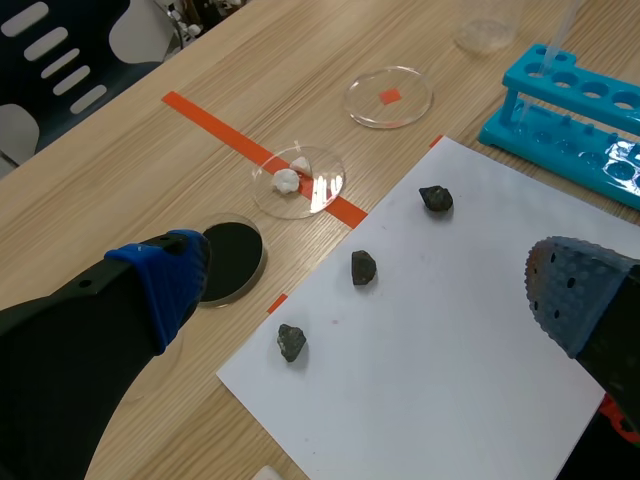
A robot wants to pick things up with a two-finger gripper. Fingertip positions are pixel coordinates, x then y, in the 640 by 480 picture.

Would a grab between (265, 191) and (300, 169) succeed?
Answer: No

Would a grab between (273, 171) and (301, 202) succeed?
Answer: Yes

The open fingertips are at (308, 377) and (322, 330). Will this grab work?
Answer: No

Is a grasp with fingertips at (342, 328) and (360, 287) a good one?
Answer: No

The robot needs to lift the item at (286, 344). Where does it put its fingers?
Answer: [[269, 362], [315, 325]]

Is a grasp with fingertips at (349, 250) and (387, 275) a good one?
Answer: Yes

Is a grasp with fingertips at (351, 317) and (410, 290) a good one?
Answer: No

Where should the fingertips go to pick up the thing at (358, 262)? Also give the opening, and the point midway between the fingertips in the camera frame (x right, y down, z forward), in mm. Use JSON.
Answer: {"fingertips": [[339, 270], [390, 268]], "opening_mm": 40, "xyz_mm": [33, 18, 314]}

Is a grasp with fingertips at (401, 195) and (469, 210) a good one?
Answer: Yes

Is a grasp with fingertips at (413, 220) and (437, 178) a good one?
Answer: Yes

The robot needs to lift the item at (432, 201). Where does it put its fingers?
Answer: [[432, 183], [439, 222]]

